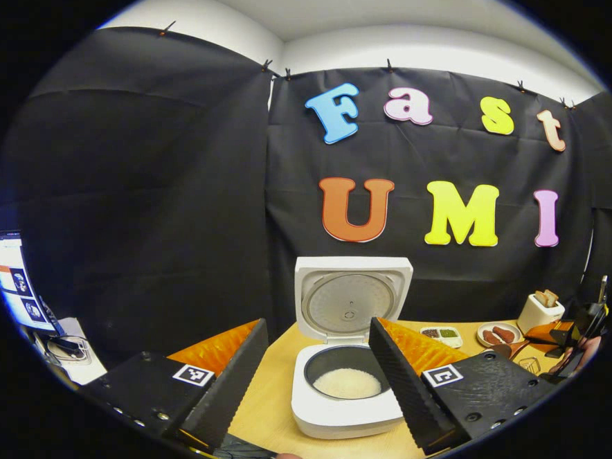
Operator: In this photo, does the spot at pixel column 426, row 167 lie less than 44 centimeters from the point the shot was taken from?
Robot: nope
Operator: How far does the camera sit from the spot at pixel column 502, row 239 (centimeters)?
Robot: 62.1 centimeters
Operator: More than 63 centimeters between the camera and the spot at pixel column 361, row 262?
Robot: nope
